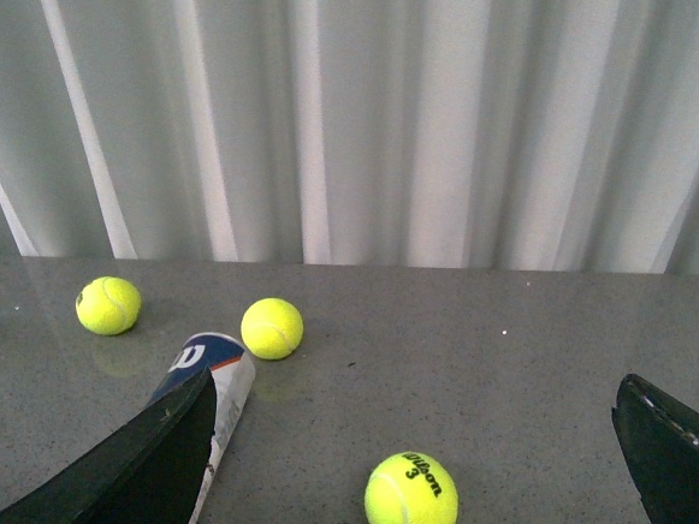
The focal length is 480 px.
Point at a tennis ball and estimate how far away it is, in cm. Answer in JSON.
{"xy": [410, 501], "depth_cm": 31.8}
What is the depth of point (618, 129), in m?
0.656
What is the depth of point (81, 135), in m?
0.618
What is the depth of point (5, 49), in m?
0.594
